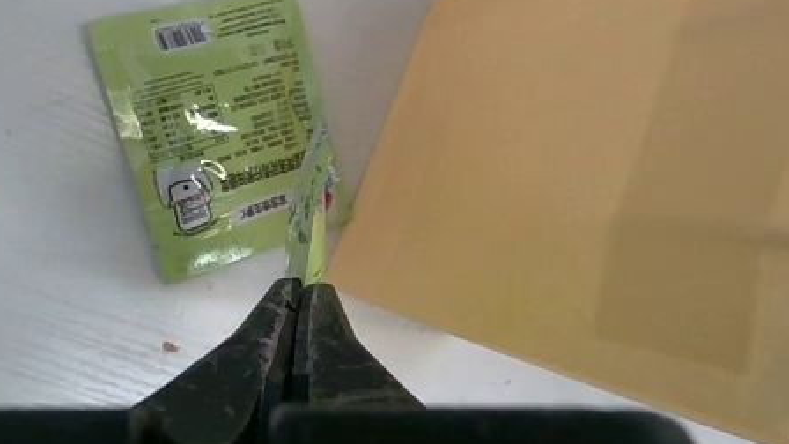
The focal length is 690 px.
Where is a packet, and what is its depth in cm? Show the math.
Position in the image: (210, 81)
Edges: (189, 4), (256, 251)
Size in pixels = sqrt((256 - 189)^2 + (251 - 4)^2) = 256 px
Actual size: about 10.6 cm
Distance from the camera = focal length * actual size / size in pixels = 690 * 10.6 / 256 = 28.6 cm
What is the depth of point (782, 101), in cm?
15.6
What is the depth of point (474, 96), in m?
0.272
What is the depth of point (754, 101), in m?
0.162
